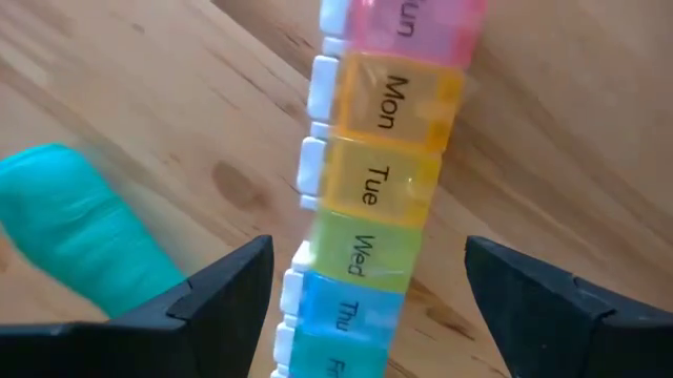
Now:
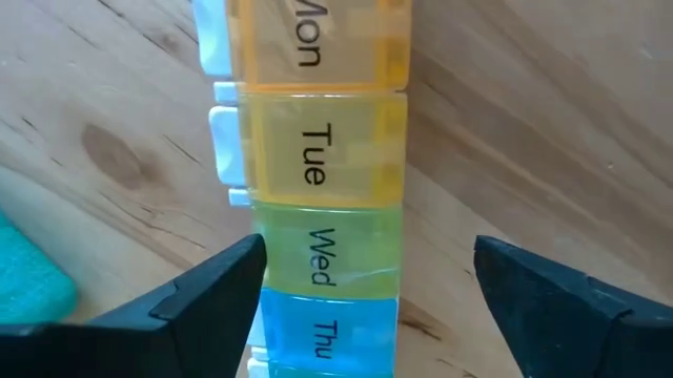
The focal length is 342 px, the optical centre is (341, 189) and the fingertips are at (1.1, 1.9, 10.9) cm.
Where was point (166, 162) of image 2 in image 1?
[275, 193]
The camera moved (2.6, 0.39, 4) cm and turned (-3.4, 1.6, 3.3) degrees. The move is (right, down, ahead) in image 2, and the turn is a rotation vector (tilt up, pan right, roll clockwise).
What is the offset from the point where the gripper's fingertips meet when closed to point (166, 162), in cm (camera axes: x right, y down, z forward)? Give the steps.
In image 1: (275, 193)
Lens distortion: small
Without the rotation = (275, 193) rotated by (3.4, -1.6, -3.3) degrees = (265, 177)
Shift in x = 265 - 166 = 99 px
Pixels from centre = 265 - 341 = -76 px
Depth = (focal length * move right - pixels from centre * move ahead) / shift = (342 * 2.6 - (-76) * 4) / 99 = (889.2 - (-304)) / 99 = 1193.2 / 99 = 12.1 cm
Right of the camera = (x - centre x) * depth / focal length = (166 - 341) * 12.1 / 342 = -6.2 cm
Down from the camera = (y - centre y) * depth / focal length = (162 - 189) * 12.1 / 342 = -1.0 cm
Offset = (right, down, depth) - fingertips = (-6.2, -1.0, 12.1) - (1.1, 1.9, 10.9) = (-7.3, -2.9, 1.2) cm
Would the fingertips close on that exact spot? no
